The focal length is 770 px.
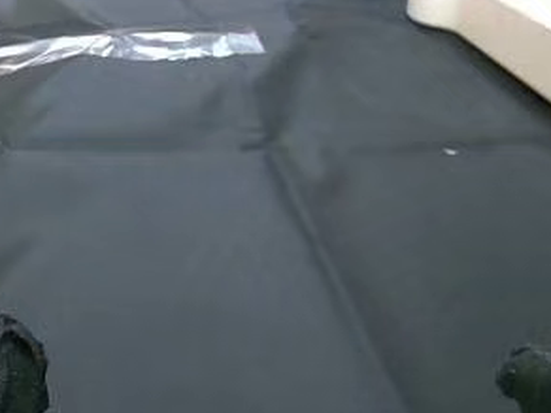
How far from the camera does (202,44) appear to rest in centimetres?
48.6

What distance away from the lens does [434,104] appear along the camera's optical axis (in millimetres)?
423

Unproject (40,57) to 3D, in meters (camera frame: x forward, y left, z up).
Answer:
(0.450, 0.138, 0.087)

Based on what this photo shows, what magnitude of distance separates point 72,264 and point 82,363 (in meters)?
0.053

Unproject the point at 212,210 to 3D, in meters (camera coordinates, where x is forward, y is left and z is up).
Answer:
(0.311, 0.026, -0.002)

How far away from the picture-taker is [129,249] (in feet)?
0.931

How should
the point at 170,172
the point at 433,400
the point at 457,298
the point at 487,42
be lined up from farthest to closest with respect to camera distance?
the point at 487,42 → the point at 170,172 → the point at 457,298 → the point at 433,400

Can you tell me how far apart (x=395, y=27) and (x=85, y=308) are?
0.358 metres

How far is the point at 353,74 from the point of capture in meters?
0.455

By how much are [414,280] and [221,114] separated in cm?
15.6

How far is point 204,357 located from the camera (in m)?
0.235

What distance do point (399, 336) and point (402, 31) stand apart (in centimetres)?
32.9

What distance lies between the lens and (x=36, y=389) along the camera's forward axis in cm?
9.6

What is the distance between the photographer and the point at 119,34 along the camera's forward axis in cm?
49.1

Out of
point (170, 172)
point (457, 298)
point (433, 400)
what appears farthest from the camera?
point (170, 172)

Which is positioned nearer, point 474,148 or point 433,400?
point 433,400

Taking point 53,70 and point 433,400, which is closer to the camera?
point 433,400

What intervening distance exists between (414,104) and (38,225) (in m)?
0.217

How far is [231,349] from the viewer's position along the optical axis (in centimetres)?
24.0

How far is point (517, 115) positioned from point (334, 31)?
0.155 m

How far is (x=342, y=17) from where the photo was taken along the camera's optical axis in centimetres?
55.2

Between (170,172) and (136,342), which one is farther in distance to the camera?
(170,172)

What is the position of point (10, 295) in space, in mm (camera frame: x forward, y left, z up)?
(257, 91, -30)
